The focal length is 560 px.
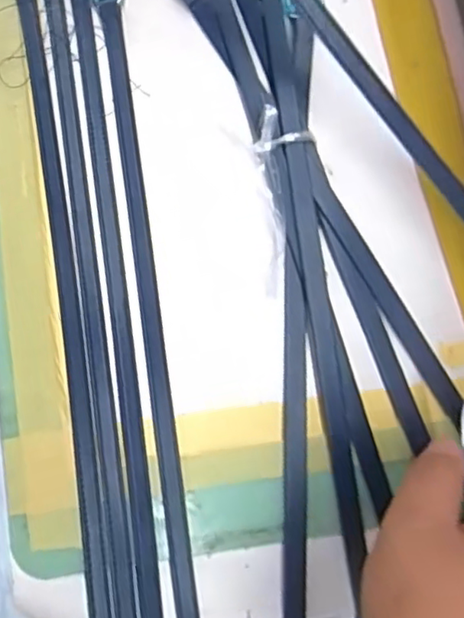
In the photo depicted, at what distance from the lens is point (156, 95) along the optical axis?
0.340 m

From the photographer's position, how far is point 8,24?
0.308m

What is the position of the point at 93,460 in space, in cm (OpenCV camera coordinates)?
(-8.1, 8.2, 33.5)

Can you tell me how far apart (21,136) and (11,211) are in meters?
0.048

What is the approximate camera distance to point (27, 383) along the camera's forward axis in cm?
32.8

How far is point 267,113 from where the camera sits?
0.335 m

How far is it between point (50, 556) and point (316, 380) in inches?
7.13

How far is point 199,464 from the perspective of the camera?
0.354 m

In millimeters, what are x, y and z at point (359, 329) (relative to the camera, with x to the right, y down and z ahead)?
(71, 7, 372)

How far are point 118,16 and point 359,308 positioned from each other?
236mm

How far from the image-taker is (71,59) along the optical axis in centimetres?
32.5

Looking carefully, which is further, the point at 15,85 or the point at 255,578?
the point at 255,578

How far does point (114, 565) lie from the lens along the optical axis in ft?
1.103

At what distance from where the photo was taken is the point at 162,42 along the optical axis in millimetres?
343

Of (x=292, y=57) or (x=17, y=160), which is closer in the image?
(x=17, y=160)

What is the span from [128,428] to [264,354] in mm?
90

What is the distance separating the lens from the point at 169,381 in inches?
13.73

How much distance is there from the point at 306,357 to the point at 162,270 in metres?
0.100

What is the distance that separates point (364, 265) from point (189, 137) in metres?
0.132

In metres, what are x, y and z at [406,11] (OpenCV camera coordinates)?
(0.116, -0.202, 0.378)

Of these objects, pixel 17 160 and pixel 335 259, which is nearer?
pixel 17 160
